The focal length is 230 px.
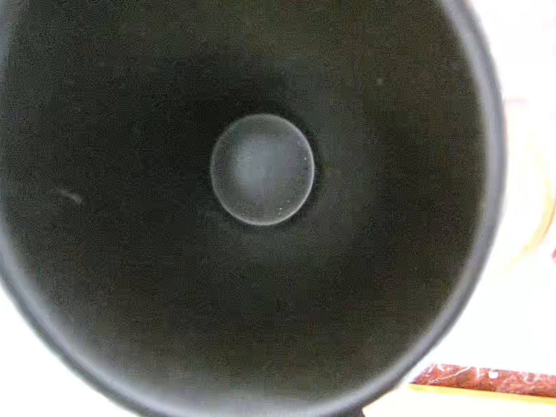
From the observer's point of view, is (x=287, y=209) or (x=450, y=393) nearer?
(x=287, y=209)

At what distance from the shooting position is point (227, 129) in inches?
4.91

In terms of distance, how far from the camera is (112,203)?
0.206 ft

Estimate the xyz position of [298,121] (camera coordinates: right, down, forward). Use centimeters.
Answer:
(1.0, -4.1, 11.6)

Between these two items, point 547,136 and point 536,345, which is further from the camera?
point 536,345

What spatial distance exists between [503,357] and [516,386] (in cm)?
2.6

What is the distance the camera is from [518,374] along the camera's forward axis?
17.4 cm

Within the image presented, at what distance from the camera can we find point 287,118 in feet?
0.40

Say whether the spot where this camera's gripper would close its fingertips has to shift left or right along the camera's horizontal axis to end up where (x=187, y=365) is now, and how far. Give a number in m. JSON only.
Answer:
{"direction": "left", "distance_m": 0.018}

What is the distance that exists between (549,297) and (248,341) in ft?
0.71

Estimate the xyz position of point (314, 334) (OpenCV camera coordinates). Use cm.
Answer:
(1.0, 3.2, 6.3)

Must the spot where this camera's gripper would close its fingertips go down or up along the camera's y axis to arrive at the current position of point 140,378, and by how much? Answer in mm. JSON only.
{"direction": "up", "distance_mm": 17}

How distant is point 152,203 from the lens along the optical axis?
7.9 cm

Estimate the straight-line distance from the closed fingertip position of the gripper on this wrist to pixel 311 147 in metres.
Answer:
0.09

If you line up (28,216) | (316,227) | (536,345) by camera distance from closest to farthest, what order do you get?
1. (28,216)
2. (316,227)
3. (536,345)

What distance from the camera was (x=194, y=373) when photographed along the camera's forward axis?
54 mm

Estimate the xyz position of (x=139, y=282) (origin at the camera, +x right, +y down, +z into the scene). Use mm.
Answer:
(-37, 18, 62)

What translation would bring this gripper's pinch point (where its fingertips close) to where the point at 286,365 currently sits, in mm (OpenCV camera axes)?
(5, -14, -36)

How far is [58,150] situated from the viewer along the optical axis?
0.05m

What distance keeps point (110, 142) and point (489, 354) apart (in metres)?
0.25

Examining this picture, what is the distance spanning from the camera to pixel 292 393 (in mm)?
51

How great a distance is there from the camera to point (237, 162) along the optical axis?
0.426 ft

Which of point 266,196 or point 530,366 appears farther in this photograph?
point 530,366

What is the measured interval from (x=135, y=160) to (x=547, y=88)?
217 millimetres

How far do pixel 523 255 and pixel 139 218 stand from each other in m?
0.22

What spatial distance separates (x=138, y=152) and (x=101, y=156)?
0.01m

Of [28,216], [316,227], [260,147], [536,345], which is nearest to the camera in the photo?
[28,216]
